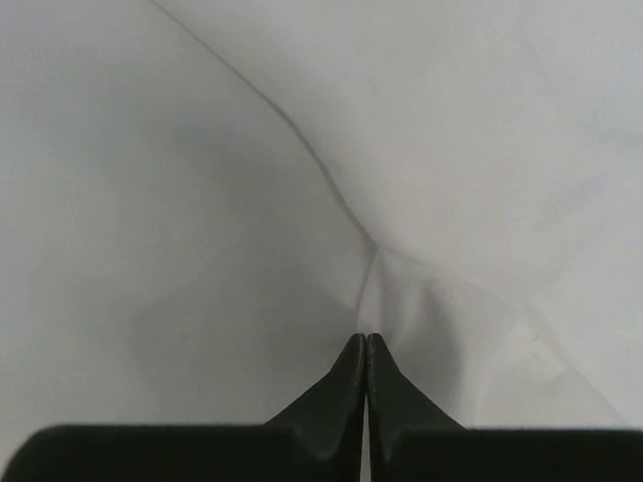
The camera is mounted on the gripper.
| the white cloth near (511, 136) left/right of gripper | Right |
| the white cloth near (511, 136) approach depth from the fingertips | 4.6 cm |
